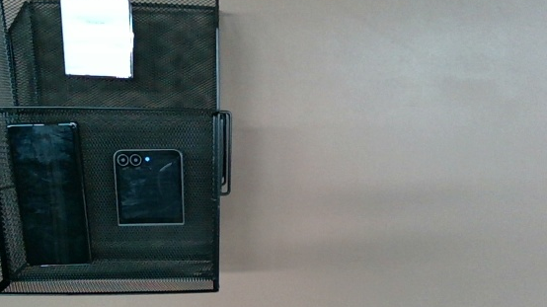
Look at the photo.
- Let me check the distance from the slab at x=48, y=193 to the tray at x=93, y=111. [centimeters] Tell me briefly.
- 10.0 centimetres or so.
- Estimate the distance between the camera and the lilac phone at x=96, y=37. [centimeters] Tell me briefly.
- It's 42.3 centimetres away.
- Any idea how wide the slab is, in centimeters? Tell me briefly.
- Just about 6.9 centimetres.
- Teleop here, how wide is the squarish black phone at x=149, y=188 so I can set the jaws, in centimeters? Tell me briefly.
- Maybe 6.9 centimetres.
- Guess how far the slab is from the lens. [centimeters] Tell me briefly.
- Estimated at 40.3 centimetres.
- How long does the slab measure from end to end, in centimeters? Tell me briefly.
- Around 15.2 centimetres, longest side.
